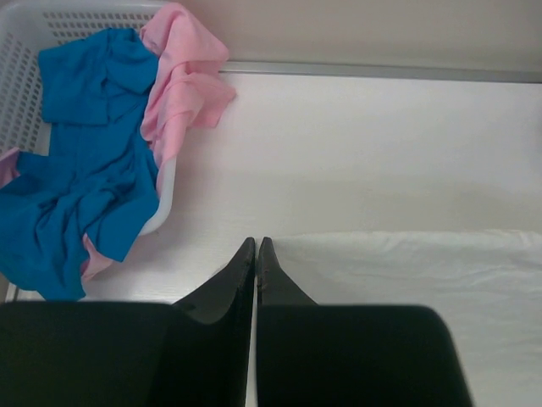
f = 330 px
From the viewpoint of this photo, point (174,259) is 45.8 centimeters away.
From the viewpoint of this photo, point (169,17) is 46.0 centimeters away.
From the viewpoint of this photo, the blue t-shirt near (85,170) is 46.1 centimeters away.
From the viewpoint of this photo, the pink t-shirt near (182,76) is 42.5 centimeters away.
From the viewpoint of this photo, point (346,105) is 55.9 centimeters away.
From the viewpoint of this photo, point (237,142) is 52.4 centimeters away.
